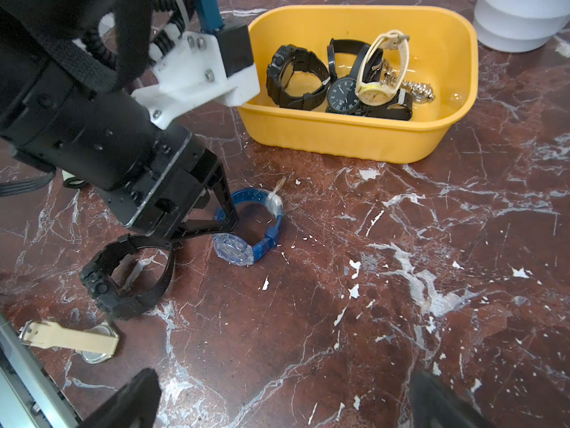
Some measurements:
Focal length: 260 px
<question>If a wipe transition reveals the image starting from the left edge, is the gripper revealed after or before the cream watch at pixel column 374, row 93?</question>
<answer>before</answer>
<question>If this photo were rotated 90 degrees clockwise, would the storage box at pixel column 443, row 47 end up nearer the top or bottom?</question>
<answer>bottom</answer>
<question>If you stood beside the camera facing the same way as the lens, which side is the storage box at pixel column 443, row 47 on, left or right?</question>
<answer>right</answer>
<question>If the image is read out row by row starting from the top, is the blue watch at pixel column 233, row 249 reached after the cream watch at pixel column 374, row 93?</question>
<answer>yes</answer>
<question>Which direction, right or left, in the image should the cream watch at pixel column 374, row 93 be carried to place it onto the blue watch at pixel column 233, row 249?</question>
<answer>left</answer>
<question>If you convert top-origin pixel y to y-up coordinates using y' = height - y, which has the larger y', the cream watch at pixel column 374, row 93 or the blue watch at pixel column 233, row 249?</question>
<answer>the cream watch</answer>
